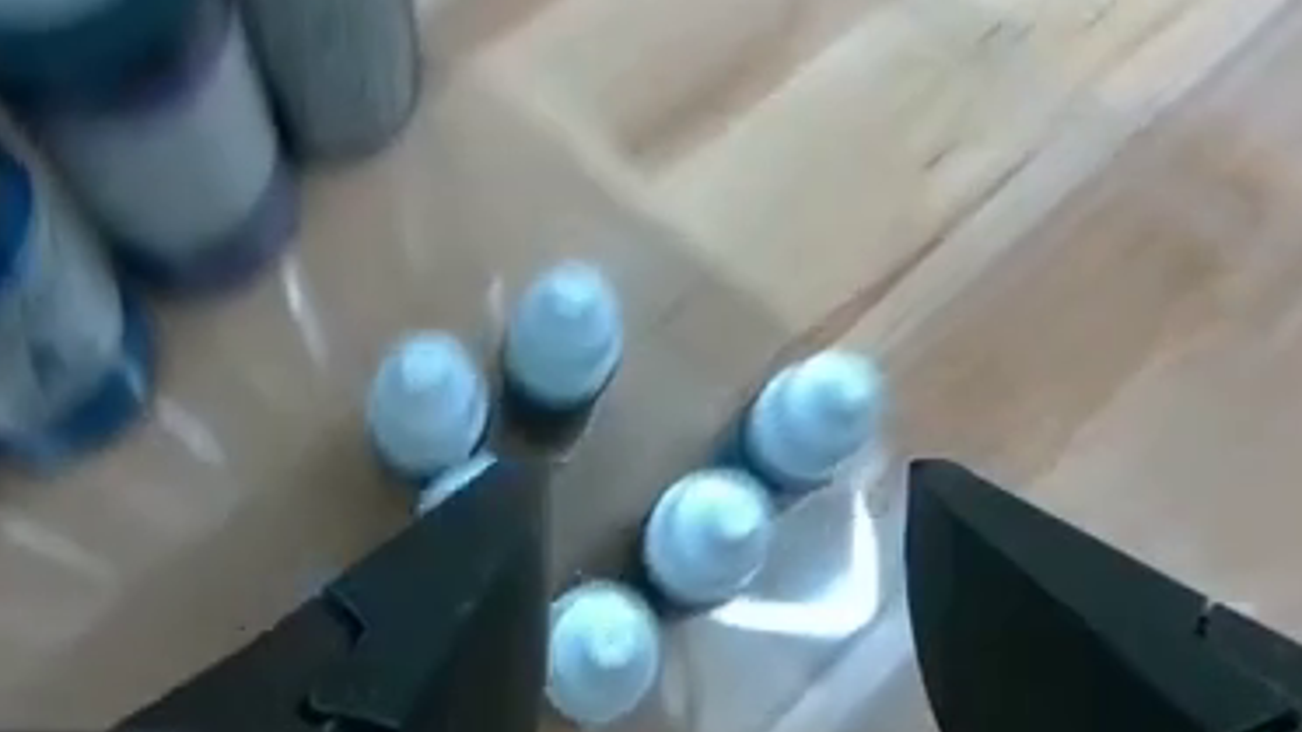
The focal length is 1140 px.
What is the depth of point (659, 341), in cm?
21.3
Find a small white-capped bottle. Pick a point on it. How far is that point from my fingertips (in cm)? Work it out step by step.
Where the fingertips would meet: at (751, 517), depth ≈ 11.0 cm
Small white-capped bottle: at (561, 337), depth ≈ 16.6 cm
Forward = object depth - fingertip depth = 16.6 - 11.0 = 5.6 cm
Right of the fingertips ≈ -2.2 cm
Down from the fingertips ≈ -1.6 cm
Distance = √(forward² + right² + down²) = √(5.6² + (-2.2)² + (-1.6)²) = 6.2 cm
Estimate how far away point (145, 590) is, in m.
0.19
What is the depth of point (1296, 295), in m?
0.23
